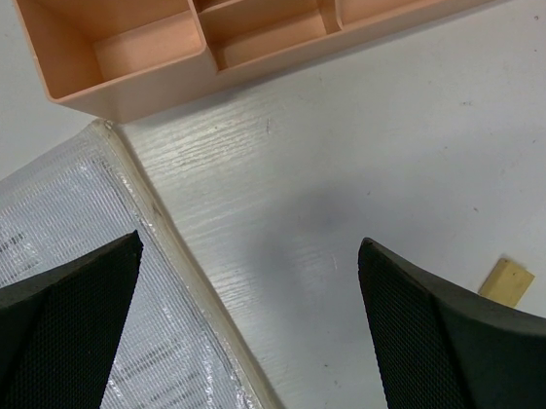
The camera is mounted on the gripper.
Query: At what distance from the camera does the spot at <200, 6> appear? Spell it out.
Result: Ten inches.
Query: At what distance from the camera does the spot at <532, 1> appear? Spell it out.
Result: Eleven inches.
Query: At what distance from the camera does the spot at <508, 282> appear? Spell it out.
Result: Eleven inches.
Query: At what distance from the camera does the spot at <151, 204> appear? Spell it out.
Result: Eleven inches.
Query: At what distance from the camera does the spot at <270, 225> appear? Spell it out.
Result: Eleven inches.
Query: At what distance from the camera does the spot at <400, 280> appear? Spell it out.
Result: Four inches.
